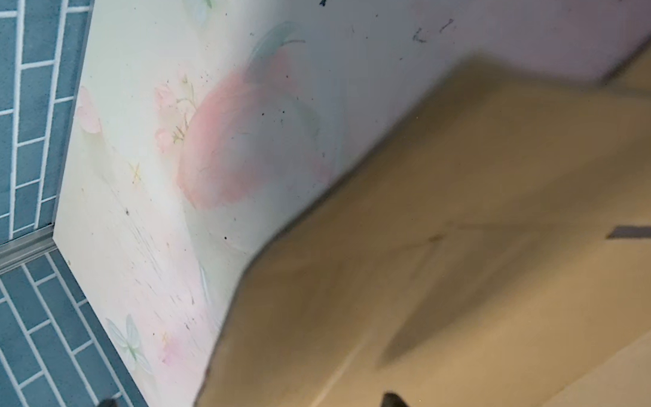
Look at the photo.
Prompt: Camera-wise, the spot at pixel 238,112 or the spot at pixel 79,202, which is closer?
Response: spot at pixel 238,112

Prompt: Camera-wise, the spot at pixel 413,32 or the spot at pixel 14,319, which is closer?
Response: spot at pixel 413,32

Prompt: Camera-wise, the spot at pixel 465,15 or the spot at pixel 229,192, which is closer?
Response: spot at pixel 465,15

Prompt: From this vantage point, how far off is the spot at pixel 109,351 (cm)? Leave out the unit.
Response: 63.1

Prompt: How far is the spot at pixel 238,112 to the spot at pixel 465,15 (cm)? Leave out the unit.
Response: 15.1

